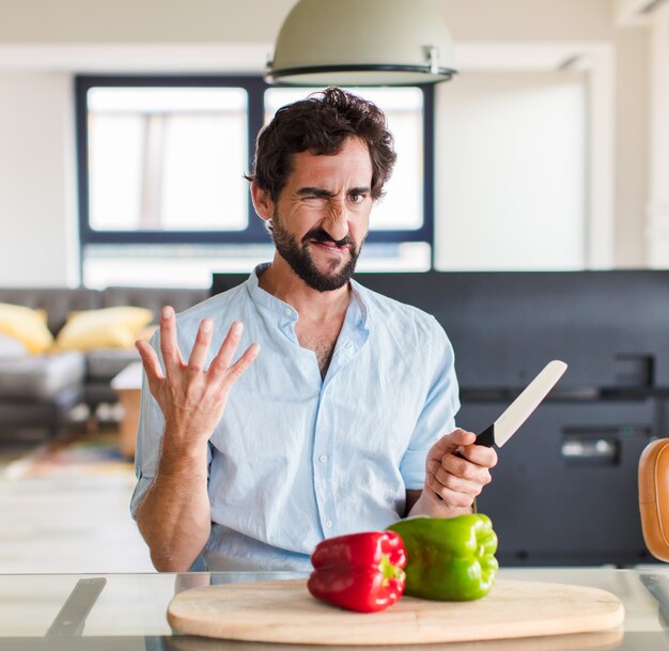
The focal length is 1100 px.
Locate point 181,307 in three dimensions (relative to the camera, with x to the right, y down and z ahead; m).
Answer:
(-1.06, -0.13, 7.59)

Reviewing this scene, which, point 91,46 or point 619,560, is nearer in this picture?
point 619,560

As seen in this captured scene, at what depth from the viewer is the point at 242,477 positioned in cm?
172

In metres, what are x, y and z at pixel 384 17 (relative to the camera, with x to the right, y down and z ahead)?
(0.13, -0.78, 2.79)

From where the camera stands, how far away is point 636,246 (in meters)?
7.02

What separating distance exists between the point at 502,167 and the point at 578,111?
696 mm

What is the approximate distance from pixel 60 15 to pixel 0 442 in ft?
8.64

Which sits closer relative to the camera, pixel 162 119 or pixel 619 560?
pixel 619 560

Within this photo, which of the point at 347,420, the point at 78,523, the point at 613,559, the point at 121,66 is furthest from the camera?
the point at 121,66

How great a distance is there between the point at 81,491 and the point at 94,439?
154 centimetres

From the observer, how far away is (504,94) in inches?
326

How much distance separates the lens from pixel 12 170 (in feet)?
27.1

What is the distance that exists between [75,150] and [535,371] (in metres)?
6.35

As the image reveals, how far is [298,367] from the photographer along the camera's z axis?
178 centimetres

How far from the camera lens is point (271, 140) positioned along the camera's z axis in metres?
1.84

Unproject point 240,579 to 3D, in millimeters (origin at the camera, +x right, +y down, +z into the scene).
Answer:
(-109, 297, 1286)

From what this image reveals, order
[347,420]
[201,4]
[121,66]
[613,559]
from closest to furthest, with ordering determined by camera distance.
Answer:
[347,420] → [613,559] → [201,4] → [121,66]

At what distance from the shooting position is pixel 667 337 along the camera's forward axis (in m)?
2.86

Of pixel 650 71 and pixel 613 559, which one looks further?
pixel 650 71

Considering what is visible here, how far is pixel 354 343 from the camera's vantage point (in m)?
1.83

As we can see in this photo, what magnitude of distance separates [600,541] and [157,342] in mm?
1635

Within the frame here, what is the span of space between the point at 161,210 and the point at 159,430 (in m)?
7.09

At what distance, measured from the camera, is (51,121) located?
8.27m
